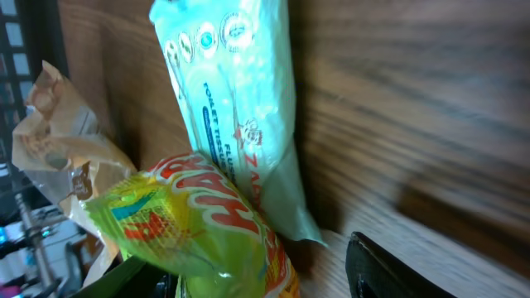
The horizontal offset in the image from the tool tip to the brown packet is 146 mm left.
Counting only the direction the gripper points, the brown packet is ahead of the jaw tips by 108 mm.
